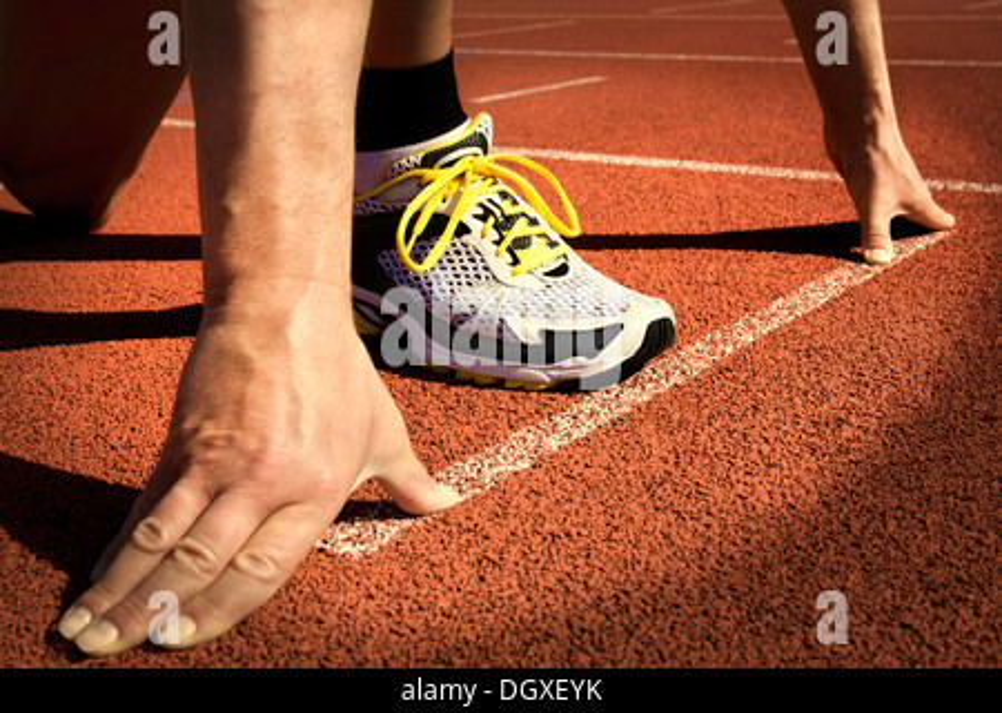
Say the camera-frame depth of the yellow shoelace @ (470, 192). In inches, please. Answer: 42.2 inches
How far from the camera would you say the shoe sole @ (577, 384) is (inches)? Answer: 39.9 inches
